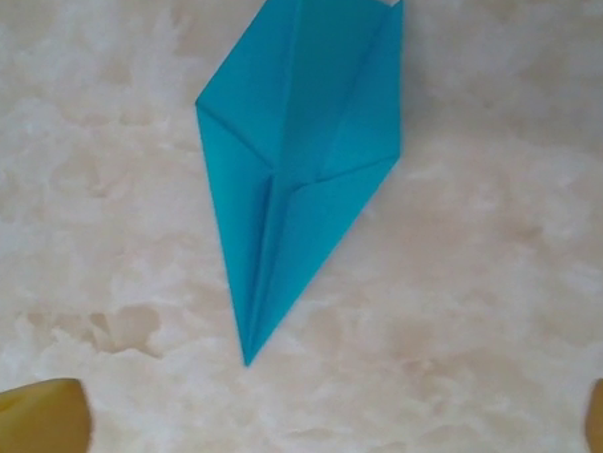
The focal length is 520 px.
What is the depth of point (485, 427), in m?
0.257
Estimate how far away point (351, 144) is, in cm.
27.4
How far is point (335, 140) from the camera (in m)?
0.278
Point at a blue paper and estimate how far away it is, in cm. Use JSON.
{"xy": [299, 110], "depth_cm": 26.0}
